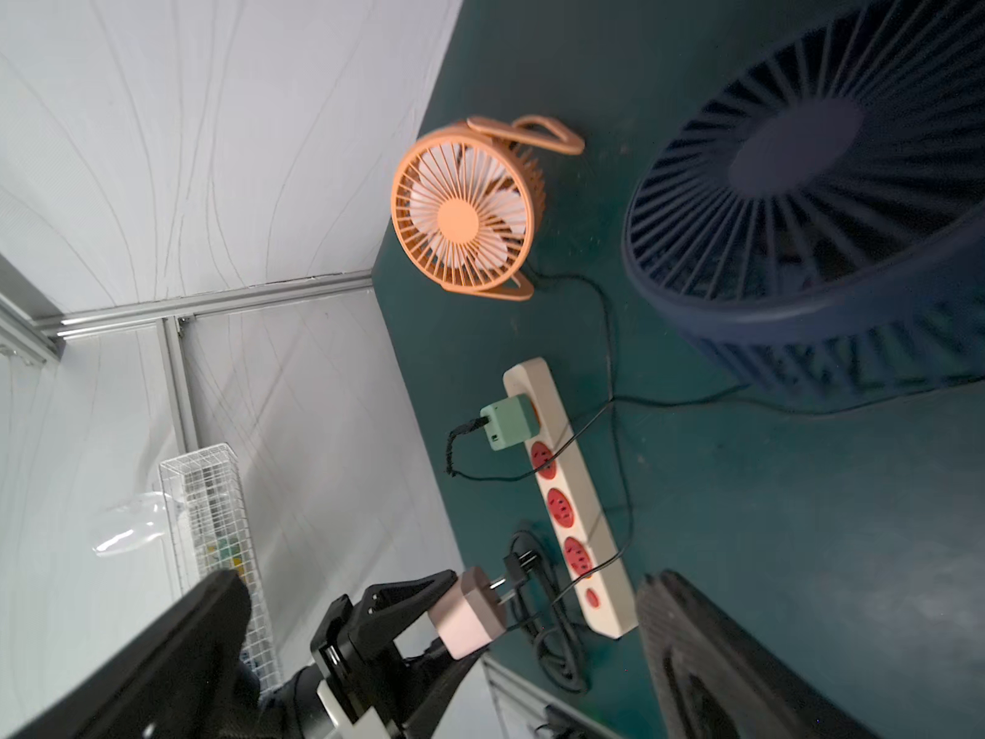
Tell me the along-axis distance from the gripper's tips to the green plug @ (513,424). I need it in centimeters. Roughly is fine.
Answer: 27 cm
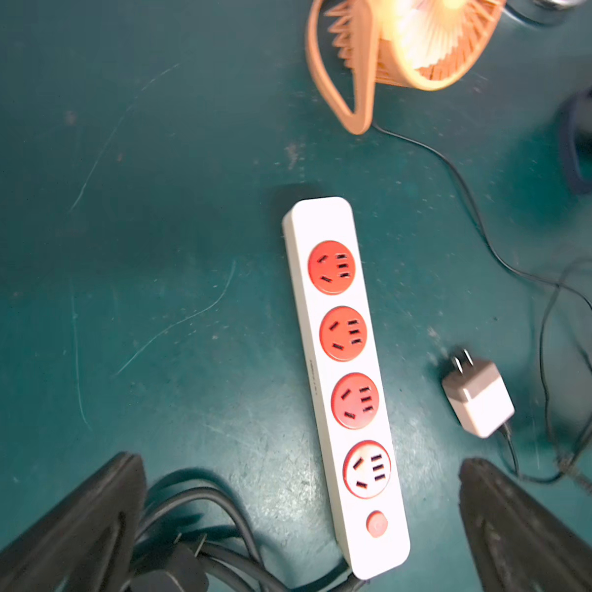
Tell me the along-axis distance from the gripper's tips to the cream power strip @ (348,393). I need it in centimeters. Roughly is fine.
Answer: 11 cm
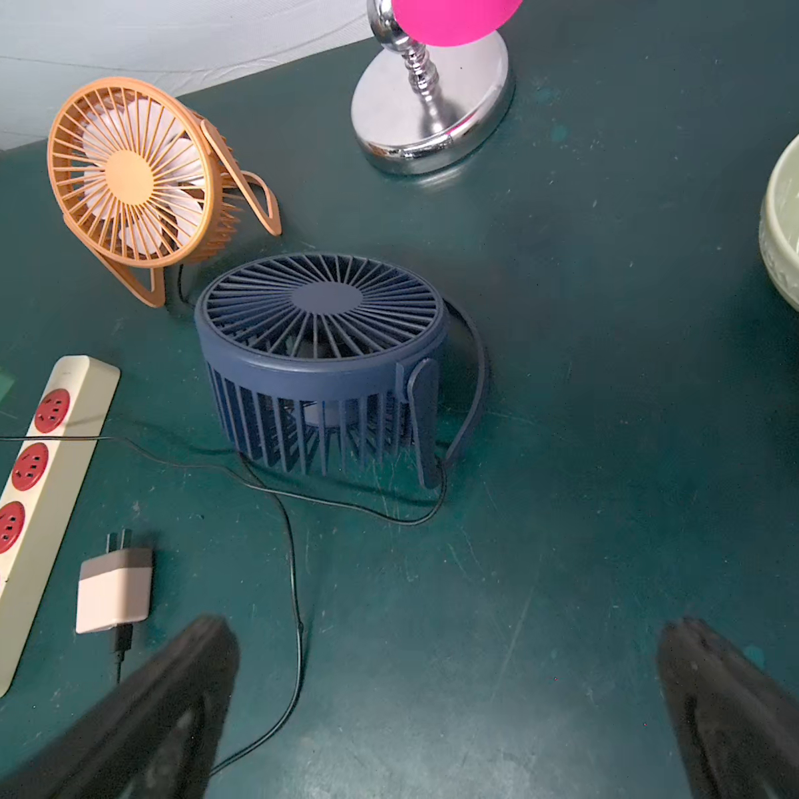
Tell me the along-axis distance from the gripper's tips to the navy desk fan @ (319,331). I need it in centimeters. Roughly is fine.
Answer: 15 cm
